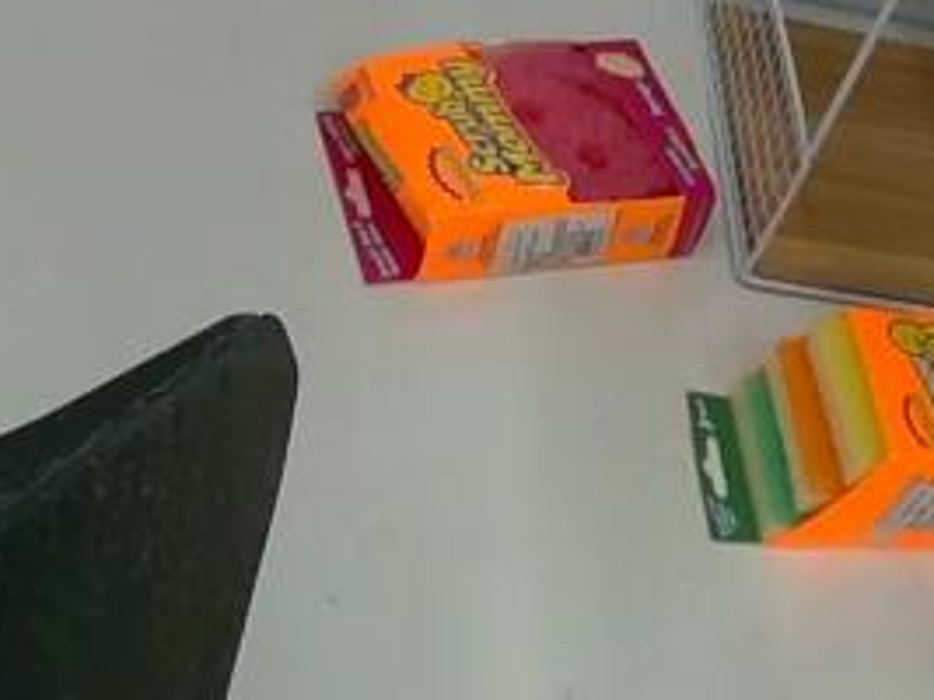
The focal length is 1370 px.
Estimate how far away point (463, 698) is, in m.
0.45
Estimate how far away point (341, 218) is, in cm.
57.7
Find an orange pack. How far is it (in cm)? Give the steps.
Location: (477, 169)
Edge pixels: (335, 173), (690, 137)
Apparent size = sqrt((690 - 335)**2 + (173 - 137)**2) = 357 px
Actual size ~ 15.7 cm
Depth = focal length * actual size / apparent size = 1370 * 15.7 / 357 = 60.2 cm
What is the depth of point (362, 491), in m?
0.49
